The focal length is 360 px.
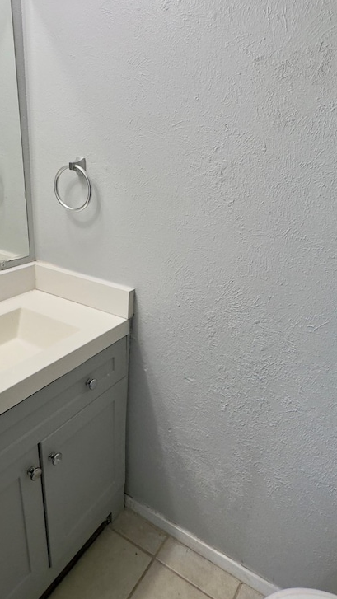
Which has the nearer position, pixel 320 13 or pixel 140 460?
pixel 320 13

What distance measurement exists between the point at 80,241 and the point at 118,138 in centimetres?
39

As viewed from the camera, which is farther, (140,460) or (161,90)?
(140,460)

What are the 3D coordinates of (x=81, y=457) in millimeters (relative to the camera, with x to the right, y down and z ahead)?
(-276, 501, 1211)

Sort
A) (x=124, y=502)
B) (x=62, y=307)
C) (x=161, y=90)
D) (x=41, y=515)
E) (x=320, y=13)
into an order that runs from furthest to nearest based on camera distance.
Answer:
(x=124, y=502), (x=62, y=307), (x=41, y=515), (x=161, y=90), (x=320, y=13)

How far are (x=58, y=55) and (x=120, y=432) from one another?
4.26 feet

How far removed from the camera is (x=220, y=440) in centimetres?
118

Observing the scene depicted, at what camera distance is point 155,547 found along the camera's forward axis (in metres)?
1.43

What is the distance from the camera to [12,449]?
94cm

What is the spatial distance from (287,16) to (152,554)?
67.8 inches

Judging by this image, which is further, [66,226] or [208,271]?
[66,226]

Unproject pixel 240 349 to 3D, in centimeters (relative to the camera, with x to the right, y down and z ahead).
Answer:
(21, 14, 105)

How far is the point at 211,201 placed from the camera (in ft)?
3.14

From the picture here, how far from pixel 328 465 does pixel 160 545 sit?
0.80m

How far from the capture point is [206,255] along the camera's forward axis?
101 centimetres

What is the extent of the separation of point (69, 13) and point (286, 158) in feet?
2.64

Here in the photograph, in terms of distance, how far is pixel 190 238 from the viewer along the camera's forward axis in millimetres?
1025

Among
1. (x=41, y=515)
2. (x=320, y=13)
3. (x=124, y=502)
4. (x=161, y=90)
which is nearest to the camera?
(x=320, y=13)

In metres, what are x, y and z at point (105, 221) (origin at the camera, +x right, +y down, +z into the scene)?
(-0.20, -0.26, 1.17)

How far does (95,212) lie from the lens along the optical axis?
46.6 inches

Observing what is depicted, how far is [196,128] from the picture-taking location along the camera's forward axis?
3.01 feet

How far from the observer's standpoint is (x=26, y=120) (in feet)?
4.10

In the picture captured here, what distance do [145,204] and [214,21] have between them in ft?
1.62
